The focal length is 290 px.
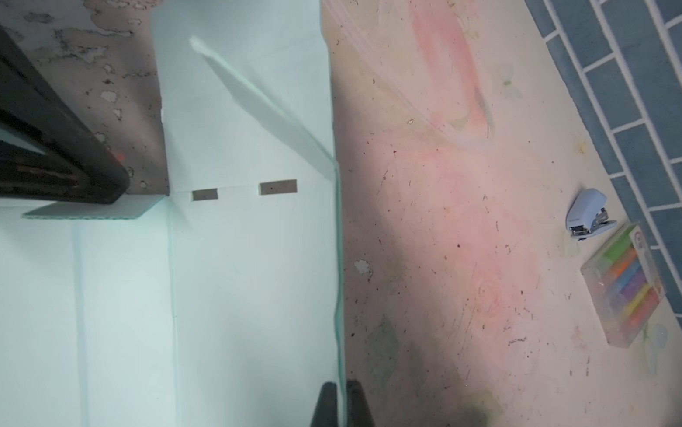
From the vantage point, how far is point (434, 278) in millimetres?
262

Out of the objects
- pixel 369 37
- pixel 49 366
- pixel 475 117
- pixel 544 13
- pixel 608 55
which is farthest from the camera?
pixel 544 13

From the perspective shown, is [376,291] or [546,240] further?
[546,240]

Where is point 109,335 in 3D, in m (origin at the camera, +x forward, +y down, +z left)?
(0.143, 0.057, 0.115)

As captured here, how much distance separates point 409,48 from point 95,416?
0.35 meters

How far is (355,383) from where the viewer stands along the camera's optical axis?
0.09 m

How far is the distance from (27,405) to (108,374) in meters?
0.03

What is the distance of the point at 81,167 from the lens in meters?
0.11

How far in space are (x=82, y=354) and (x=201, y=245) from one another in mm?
76

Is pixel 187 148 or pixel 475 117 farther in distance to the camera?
pixel 475 117

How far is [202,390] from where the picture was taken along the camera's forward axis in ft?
0.45

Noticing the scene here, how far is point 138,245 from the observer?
15.2 centimetres

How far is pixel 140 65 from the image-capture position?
18.9 centimetres

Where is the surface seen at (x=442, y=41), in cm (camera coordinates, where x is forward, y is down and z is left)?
(32.4, -16.9, -10.8)

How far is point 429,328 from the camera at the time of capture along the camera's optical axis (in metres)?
0.25

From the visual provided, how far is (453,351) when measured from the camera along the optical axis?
25.5 cm

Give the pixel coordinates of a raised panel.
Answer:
(257, 103)

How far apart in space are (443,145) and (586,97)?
0.31m
